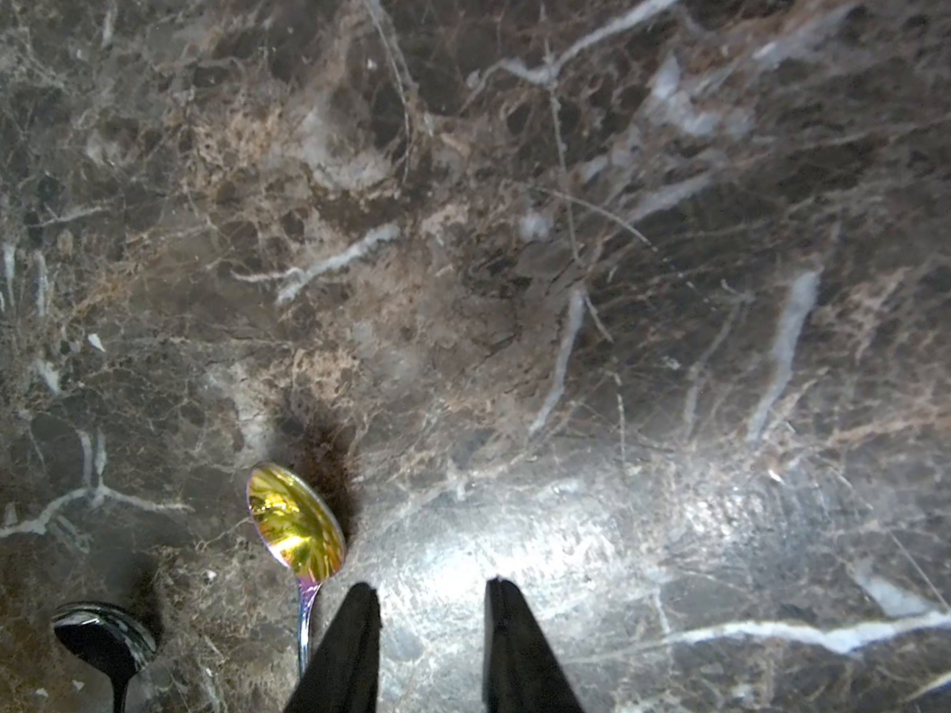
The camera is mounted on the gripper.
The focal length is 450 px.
the gold spoon fingertip range	7 centimeters
